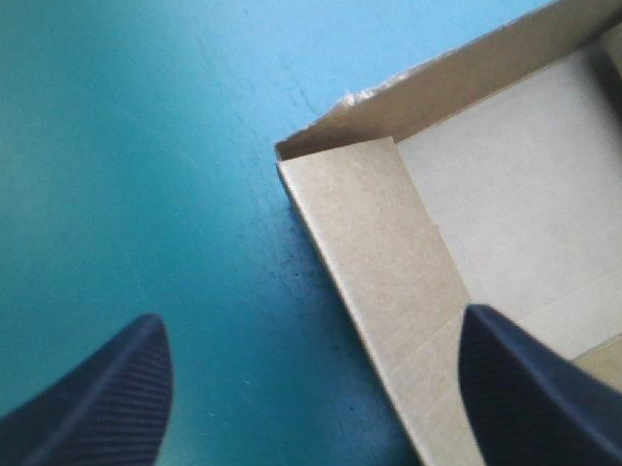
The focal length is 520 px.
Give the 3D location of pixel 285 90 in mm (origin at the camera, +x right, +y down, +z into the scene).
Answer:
(-17, -97, 347)

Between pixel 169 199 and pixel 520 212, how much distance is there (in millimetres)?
225

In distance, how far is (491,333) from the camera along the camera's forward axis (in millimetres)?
102

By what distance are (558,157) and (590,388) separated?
11.08 inches

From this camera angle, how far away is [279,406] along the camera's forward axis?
1.067 ft

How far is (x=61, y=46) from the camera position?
13.90 inches

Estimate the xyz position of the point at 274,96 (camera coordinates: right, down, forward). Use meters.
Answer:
(-0.025, -0.093, 0.347)

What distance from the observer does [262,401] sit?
32.6cm

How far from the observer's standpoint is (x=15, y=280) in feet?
1.105

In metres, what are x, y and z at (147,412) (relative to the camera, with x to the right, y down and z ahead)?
(-0.033, 0.036, 0.106)

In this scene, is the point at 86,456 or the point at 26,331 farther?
the point at 26,331

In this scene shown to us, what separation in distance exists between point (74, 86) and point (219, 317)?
7.29 inches

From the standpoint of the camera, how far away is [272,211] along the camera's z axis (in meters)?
0.338

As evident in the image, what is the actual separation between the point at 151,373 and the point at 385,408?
9.65 inches

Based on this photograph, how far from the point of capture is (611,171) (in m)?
0.329

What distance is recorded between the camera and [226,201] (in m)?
0.339

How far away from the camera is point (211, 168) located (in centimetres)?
34.2

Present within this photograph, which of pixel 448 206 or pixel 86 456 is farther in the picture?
pixel 448 206

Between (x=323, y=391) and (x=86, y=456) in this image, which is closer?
(x=86, y=456)

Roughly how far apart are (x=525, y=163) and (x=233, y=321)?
21.1 centimetres

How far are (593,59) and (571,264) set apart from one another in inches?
5.36
